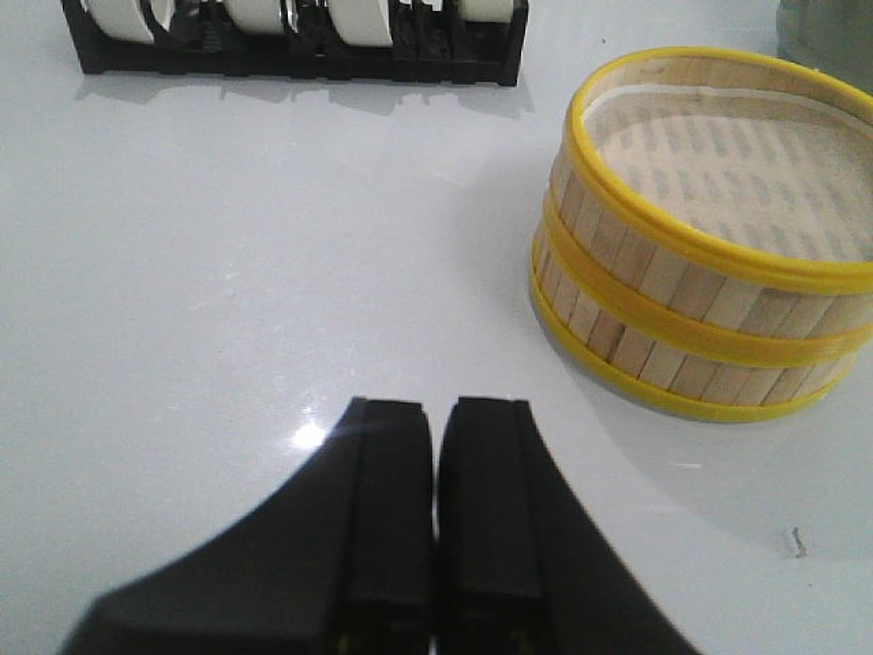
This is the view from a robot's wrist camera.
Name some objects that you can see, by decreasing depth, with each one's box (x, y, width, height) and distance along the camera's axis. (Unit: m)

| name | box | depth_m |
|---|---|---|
| black dish rack | [61, 0, 467, 86] | 0.656 |
| round bamboo steamer basket | [531, 48, 342, 372] | 0.324 |

